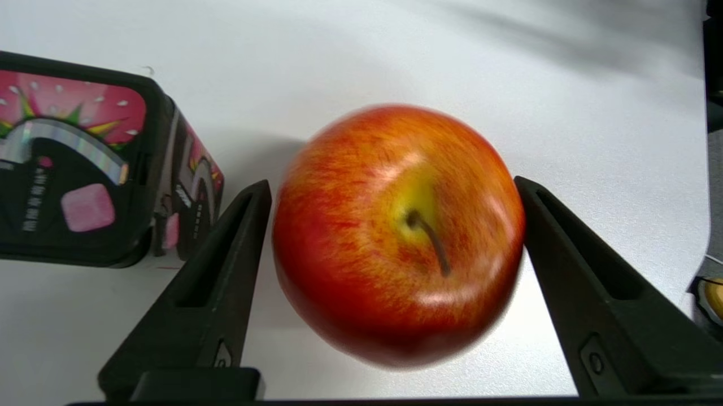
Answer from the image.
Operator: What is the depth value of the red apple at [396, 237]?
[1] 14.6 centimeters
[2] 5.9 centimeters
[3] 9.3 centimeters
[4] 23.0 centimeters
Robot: [3]
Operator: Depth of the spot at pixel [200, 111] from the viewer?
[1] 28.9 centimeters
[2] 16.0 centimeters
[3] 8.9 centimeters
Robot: [2]
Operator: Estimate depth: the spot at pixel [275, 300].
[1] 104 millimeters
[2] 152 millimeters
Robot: [2]
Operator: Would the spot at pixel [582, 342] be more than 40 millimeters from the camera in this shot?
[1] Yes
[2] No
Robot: [1]
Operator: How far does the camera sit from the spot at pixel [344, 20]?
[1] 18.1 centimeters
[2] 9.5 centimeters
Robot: [1]
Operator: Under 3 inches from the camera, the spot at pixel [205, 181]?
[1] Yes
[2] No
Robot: [2]
